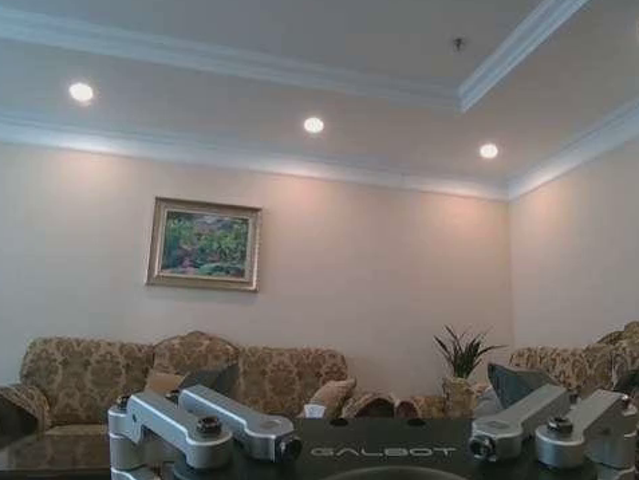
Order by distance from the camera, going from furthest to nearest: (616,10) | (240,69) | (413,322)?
(413,322) → (240,69) → (616,10)

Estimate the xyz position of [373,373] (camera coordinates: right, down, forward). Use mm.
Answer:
(416, 1027, 4005)

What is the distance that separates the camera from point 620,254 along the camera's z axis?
3372 millimetres

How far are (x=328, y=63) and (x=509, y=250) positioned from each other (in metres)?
2.40

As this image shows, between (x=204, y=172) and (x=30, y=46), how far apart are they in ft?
4.65

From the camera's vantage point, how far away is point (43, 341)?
327.6 centimetres

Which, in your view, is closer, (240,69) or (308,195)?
(240,69)

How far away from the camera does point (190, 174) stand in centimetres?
404.4

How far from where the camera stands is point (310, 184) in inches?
168.03

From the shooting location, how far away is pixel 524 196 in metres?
4.48

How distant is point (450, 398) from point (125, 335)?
2.24 m

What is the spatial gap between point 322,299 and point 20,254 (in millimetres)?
2131

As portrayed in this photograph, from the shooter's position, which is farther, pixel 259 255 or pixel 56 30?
pixel 259 255

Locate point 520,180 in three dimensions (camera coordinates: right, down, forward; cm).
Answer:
(177.1, -52.6, 455.0)

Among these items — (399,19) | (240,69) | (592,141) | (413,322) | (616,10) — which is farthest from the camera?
(413,322)

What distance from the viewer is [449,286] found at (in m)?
4.35

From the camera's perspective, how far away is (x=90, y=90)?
3455 millimetres

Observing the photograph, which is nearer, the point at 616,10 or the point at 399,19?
the point at 616,10

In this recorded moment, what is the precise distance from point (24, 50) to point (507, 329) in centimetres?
398.4

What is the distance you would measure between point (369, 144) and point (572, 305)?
6.378 feet

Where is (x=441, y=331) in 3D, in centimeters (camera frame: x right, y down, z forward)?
(99.8, 74.9, 423.2)

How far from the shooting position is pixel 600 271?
353.0 cm

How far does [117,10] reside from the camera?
9.438ft
